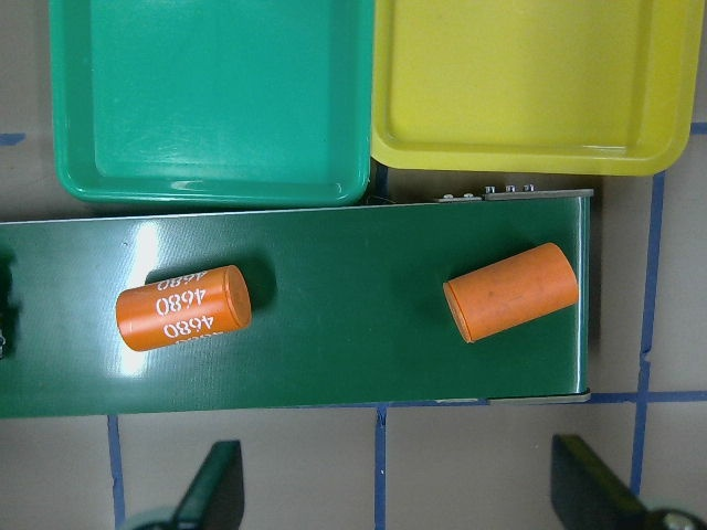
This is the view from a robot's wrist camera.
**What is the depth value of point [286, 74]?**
0.420 m

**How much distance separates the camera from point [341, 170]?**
0.420 m

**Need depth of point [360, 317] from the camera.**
0.383 m

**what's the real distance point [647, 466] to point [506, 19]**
0.419 m

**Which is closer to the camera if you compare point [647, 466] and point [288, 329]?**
point [288, 329]

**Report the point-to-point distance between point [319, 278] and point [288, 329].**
0.045 m

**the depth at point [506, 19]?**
0.417 m

